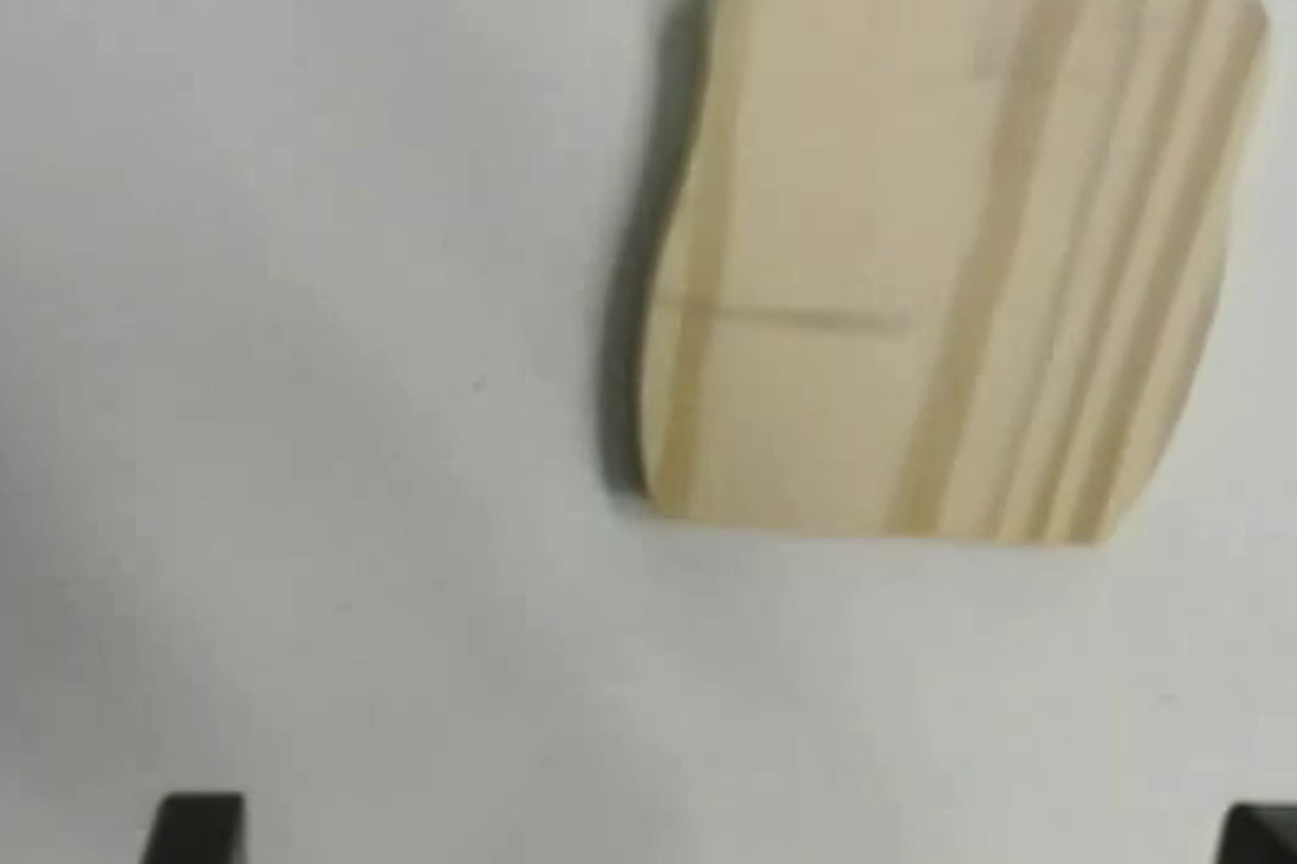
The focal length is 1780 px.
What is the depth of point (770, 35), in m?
0.193
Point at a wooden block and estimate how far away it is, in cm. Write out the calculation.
Pixel: (955, 222)
Edges: (649, 171), (1222, 284)
Span in pixels = sqrt((1222 - 649)**2 + (284 - 171)**2) = 584 px
Physical span ~ 6.8 cm
Distance = focal length * physical span / span in pixels = 1780 * 6.8 / 584 = 20.7 cm
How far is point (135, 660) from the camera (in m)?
0.230
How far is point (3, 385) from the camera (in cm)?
21.2
